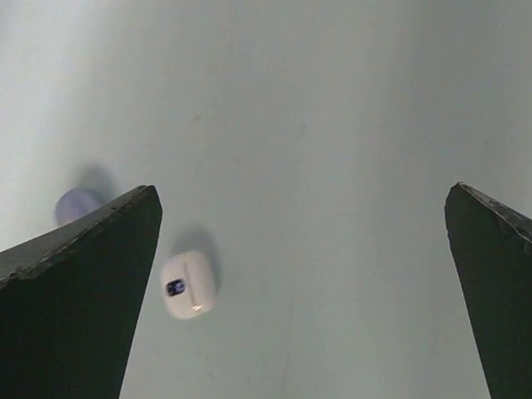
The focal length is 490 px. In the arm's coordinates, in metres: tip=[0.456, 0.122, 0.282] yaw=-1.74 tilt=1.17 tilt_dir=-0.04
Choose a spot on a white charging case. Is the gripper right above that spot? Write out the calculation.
White charging case: at (187, 271)
Going straight down, the gripper lands at: (401, 244)
Error right in the image ≈ -0.185 m
Error up in the image ≈ -0.020 m
Image right, in the arm's axes = (cos(yaw), sin(yaw)) = (cos(-1.74), sin(-1.74)) = (-0.168, -0.986)
Image up, in the arm's axes = (-sin(yaw), cos(yaw)) = (0.986, -0.168)
Move = error right × image right + error up × image up = -0.185 × (-0.168, -0.986) + (-0.020) × (0.986, -0.168) = (0.011, 0.186) m
New position = tip + move = (0.456, 0.122) + (0.011, 0.186) = (0.467, 0.308) m
Length of the move = √(0.011² + 0.186²) = 0.186 m
Lined up (within 0.02 m)? 0.186 ≥ 0.02, so no
